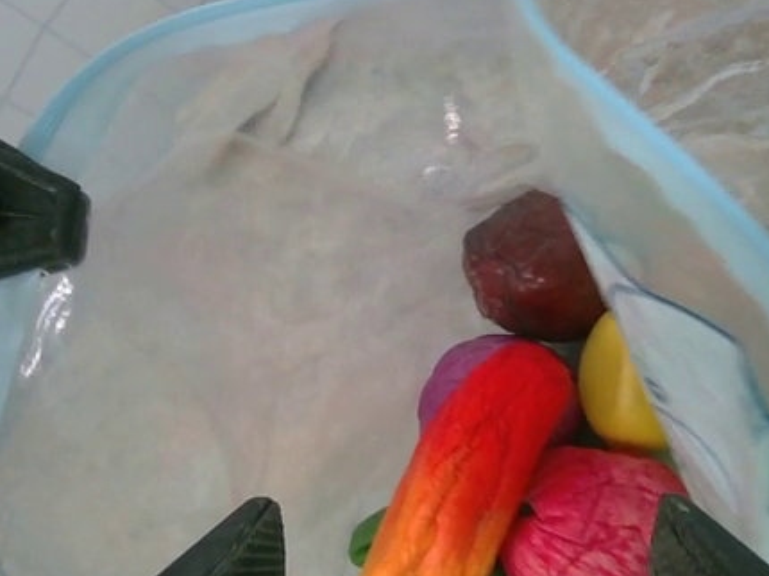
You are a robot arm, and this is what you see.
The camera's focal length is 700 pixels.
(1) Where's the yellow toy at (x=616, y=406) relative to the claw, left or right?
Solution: right
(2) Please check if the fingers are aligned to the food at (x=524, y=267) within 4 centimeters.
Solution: no
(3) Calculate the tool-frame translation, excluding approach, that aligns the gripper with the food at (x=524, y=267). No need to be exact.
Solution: right 3 centimeters / down 6 centimeters
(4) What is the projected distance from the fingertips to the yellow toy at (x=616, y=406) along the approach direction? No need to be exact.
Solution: 16 centimeters
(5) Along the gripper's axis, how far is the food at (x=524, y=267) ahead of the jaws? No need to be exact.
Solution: 21 centimeters
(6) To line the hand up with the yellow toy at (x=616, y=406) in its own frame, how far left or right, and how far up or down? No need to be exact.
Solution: right 6 centimeters / down 9 centimeters
